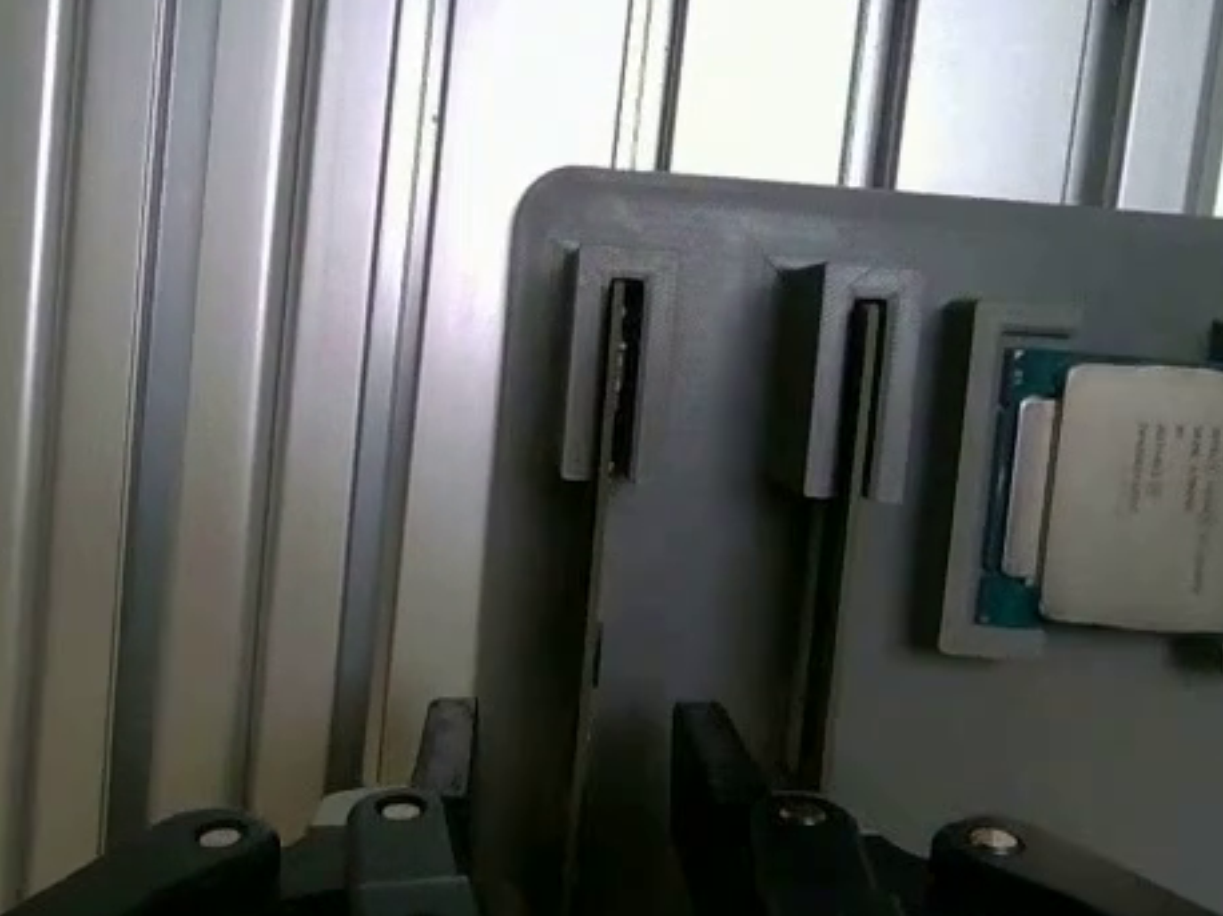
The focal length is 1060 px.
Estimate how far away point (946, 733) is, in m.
0.18
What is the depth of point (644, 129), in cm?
18.4
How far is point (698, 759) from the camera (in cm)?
13.2
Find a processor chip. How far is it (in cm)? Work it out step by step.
Location: (1173, 452)
Endpoints: (1151, 632), (1183, 370)
Apparent span = √((1183 - 1151)² + (632 - 370)²) = 264 px
True span ≈ 4.2 cm
Depth = focal length · true span / apparent span = 1060 · 4.2 / 264 = 16.9 cm
